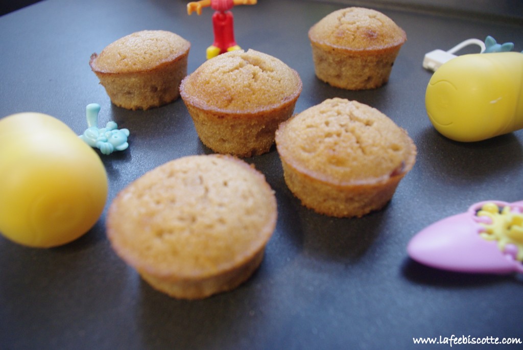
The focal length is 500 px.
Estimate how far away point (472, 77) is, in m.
0.179
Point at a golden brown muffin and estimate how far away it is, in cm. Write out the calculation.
Position in the image: (194, 225)
Edges: (111, 242), (276, 208)
Size in the image = √((276 - 111)² + (242 - 208)²) = 168 px
True size ≈ 4.8 cm
Distance = focal length × true size / size in the image = 500 × 4.8 / 168 = 14.3 cm
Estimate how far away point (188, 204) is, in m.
0.142
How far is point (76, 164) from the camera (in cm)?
14.8
